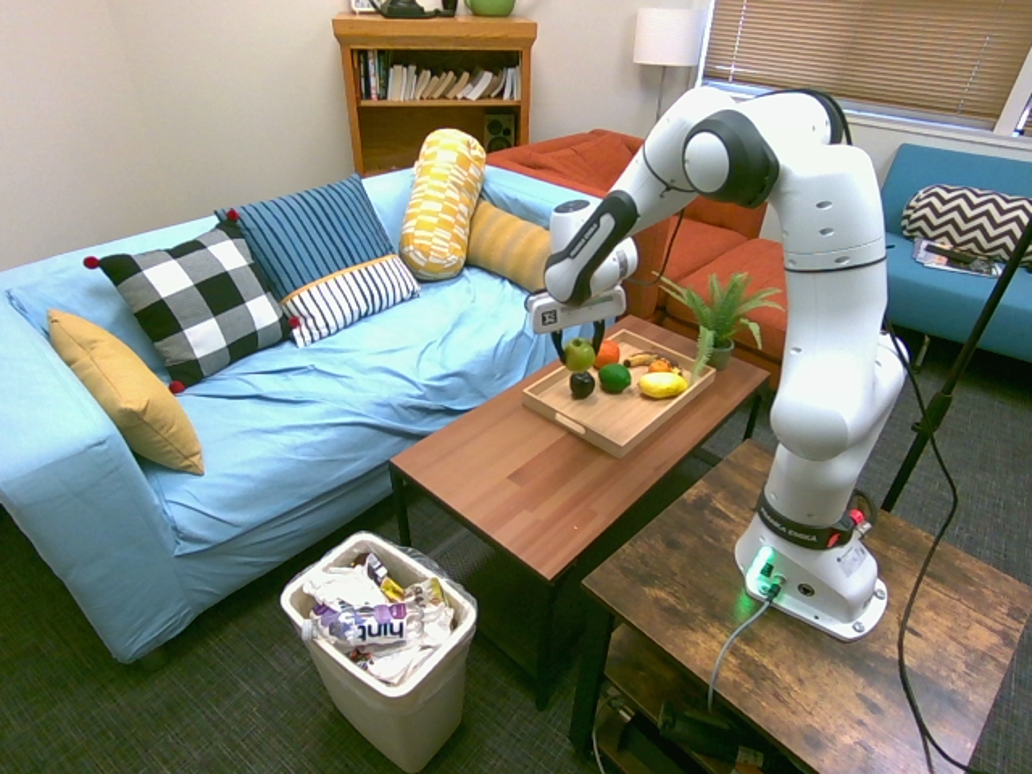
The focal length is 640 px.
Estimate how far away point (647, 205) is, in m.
0.932
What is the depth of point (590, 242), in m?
1.005
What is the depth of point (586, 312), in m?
1.286
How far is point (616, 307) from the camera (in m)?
1.298
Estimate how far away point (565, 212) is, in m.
1.138
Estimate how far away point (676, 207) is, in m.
0.940
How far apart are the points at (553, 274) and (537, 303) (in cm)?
16.8
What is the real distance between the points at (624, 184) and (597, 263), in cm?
13.1
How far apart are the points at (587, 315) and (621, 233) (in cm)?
34.3
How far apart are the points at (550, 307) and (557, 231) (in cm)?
16.0
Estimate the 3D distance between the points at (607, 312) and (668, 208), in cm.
38.0
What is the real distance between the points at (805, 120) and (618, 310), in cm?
59.2
